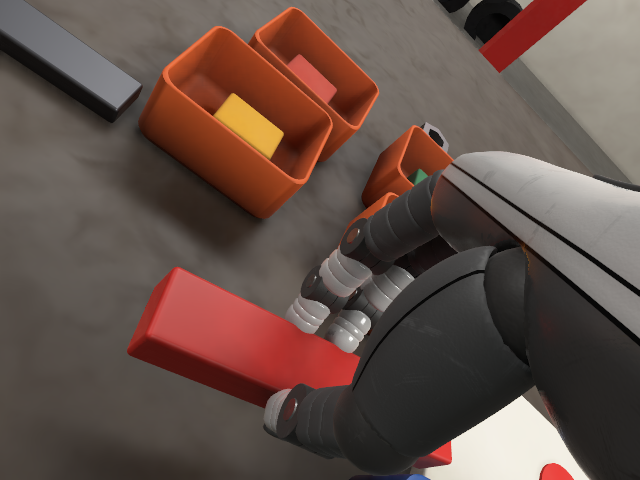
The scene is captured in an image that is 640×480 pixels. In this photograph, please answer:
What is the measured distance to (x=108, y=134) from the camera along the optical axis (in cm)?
24.2

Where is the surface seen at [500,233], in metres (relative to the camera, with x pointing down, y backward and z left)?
(-0.001, -0.091, -0.036)

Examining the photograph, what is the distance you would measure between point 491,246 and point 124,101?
22.1cm

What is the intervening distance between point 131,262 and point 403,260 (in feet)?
0.422

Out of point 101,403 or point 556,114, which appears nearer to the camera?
point 101,403

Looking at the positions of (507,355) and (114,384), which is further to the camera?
(114,384)

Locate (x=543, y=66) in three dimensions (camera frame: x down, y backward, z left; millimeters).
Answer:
(-1952, -5096, -2514)

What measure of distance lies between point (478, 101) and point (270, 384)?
0.583m

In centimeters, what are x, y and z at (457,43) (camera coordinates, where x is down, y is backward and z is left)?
(-30.3, -69.9, -21.2)

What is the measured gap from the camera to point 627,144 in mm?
5330

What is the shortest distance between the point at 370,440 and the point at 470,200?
59 millimetres

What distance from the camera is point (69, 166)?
220 millimetres

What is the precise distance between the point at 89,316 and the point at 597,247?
191 millimetres

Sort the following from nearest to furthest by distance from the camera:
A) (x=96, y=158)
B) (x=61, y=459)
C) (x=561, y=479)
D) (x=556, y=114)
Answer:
(x=61, y=459), (x=96, y=158), (x=561, y=479), (x=556, y=114)

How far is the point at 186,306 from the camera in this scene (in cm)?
14.9

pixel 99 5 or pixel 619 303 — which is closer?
pixel 619 303

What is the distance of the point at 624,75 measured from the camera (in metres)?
4.900

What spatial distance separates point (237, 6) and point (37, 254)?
0.277m

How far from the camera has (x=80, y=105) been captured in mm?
240

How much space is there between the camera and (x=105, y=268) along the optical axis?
207 mm

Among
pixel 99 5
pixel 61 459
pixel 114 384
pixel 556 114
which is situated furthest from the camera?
pixel 556 114

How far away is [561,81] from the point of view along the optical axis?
16.841 feet

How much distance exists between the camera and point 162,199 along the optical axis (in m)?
0.243
